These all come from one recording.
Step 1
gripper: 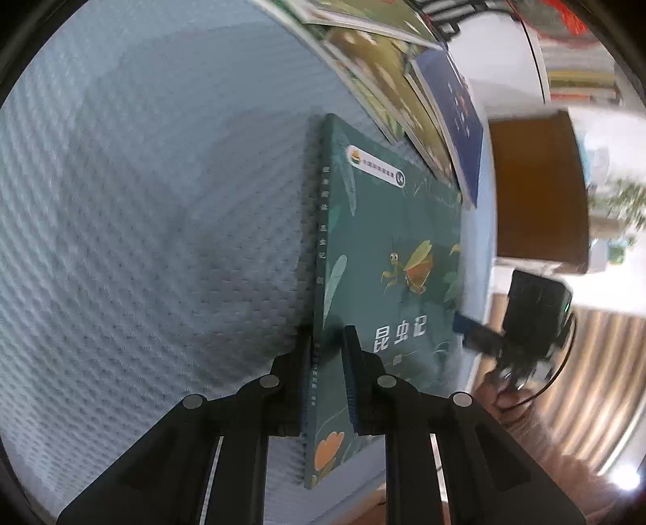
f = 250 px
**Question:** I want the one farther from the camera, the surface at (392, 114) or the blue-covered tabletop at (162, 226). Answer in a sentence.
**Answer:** I'd go with the surface at (392, 114).

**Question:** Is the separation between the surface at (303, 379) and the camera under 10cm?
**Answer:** Yes.

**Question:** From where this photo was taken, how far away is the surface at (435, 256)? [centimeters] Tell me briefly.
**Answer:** Estimated at 19.2cm.

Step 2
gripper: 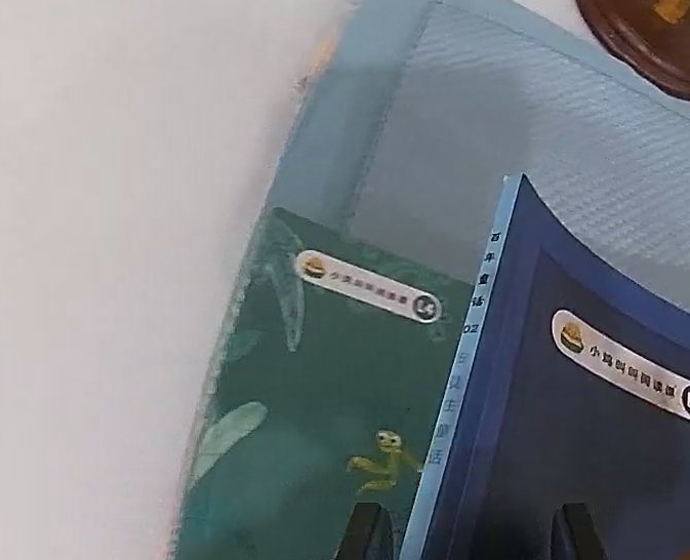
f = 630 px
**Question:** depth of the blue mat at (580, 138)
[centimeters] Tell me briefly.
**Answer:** Maybe 33.7cm.

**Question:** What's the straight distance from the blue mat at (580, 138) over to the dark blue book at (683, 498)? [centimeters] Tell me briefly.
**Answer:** Looks like 25.6cm.

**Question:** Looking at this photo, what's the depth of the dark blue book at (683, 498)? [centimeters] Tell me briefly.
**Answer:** Roughly 12.5cm from the viewpoint.

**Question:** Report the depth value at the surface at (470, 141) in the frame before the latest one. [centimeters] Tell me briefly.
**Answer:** About 24.5cm from the camera.

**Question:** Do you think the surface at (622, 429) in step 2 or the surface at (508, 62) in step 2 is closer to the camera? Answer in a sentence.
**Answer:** I'd say the surface at (622, 429) in step 2.

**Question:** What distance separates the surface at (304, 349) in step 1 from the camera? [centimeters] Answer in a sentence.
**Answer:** I'd say 10.4cm.

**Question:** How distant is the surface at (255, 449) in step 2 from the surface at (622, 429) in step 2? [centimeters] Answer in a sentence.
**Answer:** It comes to 11.5cm.

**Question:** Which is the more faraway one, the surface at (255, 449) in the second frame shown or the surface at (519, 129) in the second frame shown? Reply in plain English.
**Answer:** The surface at (519, 129) in the second frame shown, by depth.

